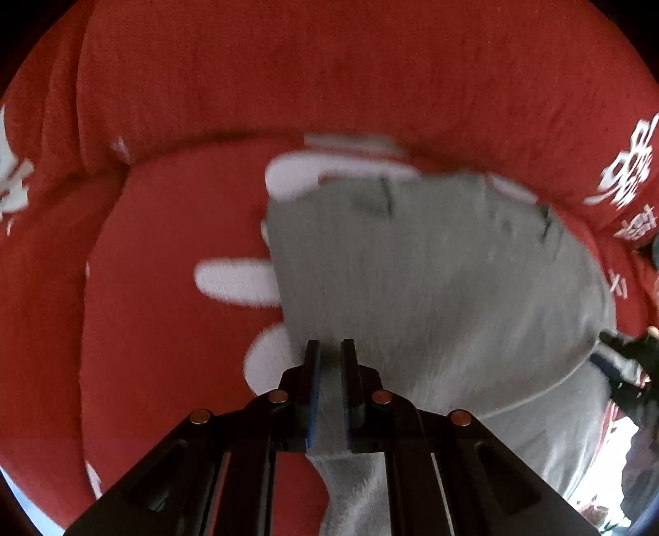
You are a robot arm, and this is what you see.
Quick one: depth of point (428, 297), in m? 0.145
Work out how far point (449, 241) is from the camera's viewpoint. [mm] 157
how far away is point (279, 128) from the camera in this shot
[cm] 17.8
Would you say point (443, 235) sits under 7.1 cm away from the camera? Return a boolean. False
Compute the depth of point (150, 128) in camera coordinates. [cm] 14.6
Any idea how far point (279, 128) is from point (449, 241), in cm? 15.7
